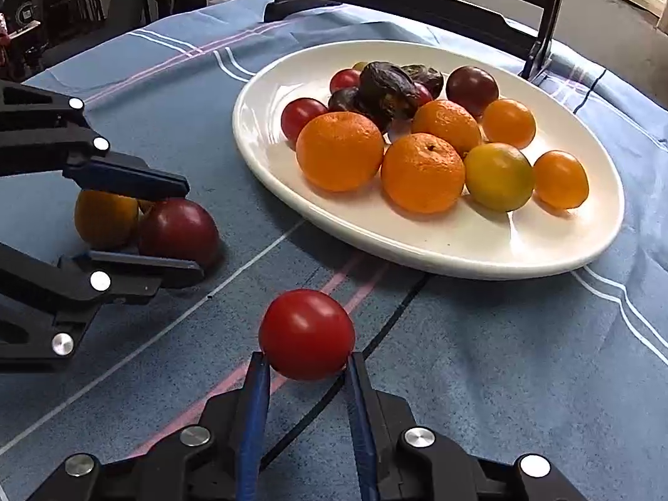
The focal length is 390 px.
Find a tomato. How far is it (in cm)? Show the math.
Pixel: (307, 333)
Endpoints: (286, 376), (327, 295)
Apparent span = √((327 - 286)² + (376 - 295)²) = 91 px
Physical span ≈ 2.9 cm
Distance = focal length · physical span / apparent span = 390 · 2.9 / 91 = 12.4 cm
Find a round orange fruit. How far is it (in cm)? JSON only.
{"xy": [443, 118], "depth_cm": 19.7}
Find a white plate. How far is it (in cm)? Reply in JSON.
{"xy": [467, 243], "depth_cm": 18.4}
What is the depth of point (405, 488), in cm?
6.8
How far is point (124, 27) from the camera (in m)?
1.55
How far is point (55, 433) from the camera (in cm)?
12.6
